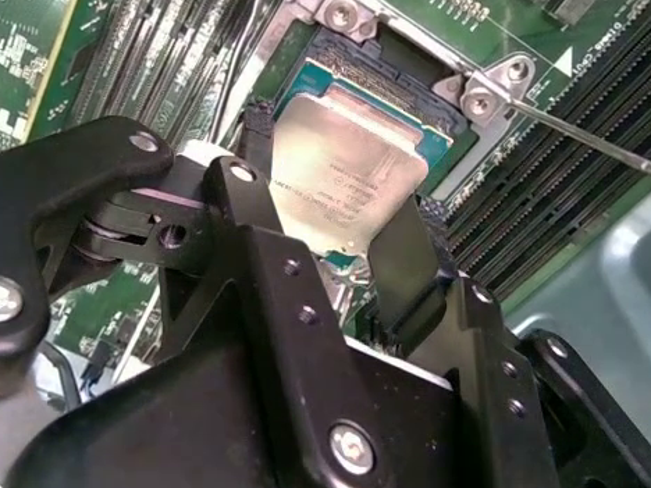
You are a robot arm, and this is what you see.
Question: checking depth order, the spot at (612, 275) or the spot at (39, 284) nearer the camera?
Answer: The spot at (39, 284)

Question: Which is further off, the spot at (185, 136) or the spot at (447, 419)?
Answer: The spot at (185, 136)

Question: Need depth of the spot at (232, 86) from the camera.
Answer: 158 mm

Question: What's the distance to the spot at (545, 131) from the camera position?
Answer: 163 mm

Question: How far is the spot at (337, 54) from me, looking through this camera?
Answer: 150 mm

